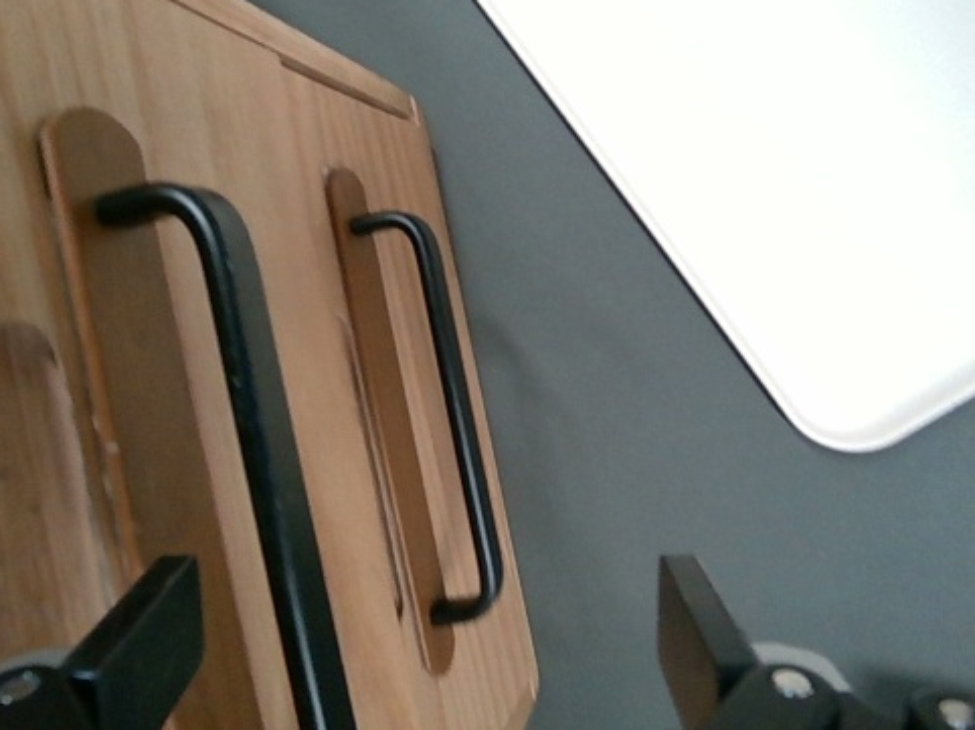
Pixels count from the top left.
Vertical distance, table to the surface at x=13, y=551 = 31.7 centimetres.
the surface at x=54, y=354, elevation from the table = 30.1 centimetres.
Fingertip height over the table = 28.3 centimetres.
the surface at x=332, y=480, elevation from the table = 19.7 centimetres.
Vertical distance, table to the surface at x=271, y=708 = 26.2 centimetres.
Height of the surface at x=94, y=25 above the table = 26.9 centimetres.
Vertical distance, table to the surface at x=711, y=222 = 0.0 centimetres.
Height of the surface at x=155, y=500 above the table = 28.5 centimetres.
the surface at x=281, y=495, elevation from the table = 27.4 centimetres.
